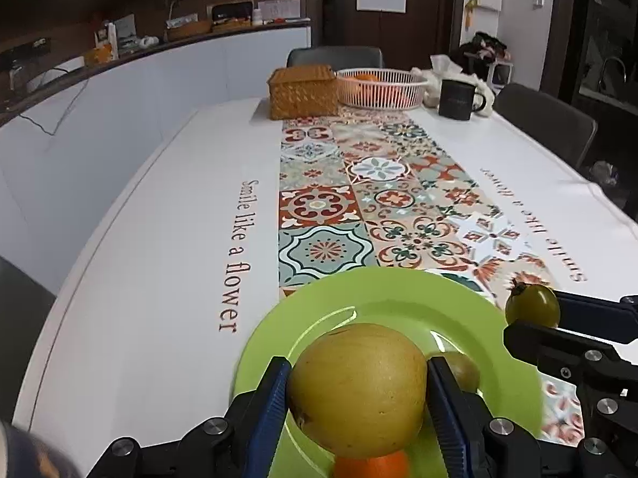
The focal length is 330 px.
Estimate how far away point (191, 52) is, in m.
1.25
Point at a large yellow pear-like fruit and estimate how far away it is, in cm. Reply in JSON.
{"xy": [356, 391], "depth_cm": 9.7}
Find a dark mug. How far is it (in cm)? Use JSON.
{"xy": [457, 94], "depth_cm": 67.6}
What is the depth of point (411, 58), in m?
1.89
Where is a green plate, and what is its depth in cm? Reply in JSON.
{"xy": [440, 314], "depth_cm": 26.7}
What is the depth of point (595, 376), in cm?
8.6
